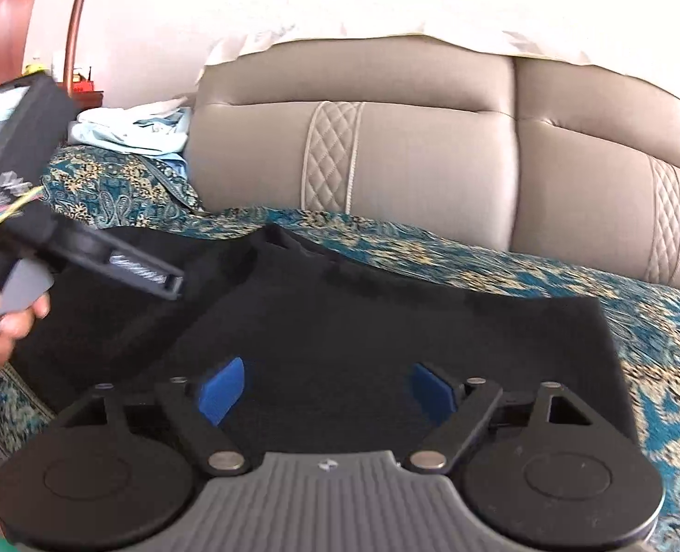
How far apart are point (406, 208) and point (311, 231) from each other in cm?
16.8

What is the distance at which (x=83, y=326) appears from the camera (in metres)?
0.228

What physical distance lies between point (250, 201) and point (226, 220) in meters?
0.067

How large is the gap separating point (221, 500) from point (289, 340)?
0.630ft

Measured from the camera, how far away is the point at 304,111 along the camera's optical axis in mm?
598

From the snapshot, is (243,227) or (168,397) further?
(243,227)

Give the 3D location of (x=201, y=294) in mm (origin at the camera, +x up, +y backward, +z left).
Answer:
(-16, -277, 117)

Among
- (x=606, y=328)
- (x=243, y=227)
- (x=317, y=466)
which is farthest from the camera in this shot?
(x=243, y=227)

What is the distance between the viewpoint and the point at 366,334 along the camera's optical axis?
240 millimetres

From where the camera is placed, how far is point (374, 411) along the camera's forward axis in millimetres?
187

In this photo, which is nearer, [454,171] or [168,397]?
[168,397]

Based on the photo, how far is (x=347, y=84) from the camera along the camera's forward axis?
0.593 m

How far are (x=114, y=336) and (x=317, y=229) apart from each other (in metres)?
0.344

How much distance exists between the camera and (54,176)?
1.345ft

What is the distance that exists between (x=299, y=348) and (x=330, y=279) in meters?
0.081

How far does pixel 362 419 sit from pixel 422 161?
475 mm

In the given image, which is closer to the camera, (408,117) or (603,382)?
(603,382)

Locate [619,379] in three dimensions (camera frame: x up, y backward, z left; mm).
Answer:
(-71, -174, -195)

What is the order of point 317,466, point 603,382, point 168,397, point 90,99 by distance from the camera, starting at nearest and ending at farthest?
point 317,466, point 168,397, point 603,382, point 90,99

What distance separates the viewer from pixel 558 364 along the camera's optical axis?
0.657 feet

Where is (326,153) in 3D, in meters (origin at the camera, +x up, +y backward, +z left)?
(0.213, -0.578, 0.023)

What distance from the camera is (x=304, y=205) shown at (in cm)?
60.2

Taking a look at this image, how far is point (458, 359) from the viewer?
0.711ft
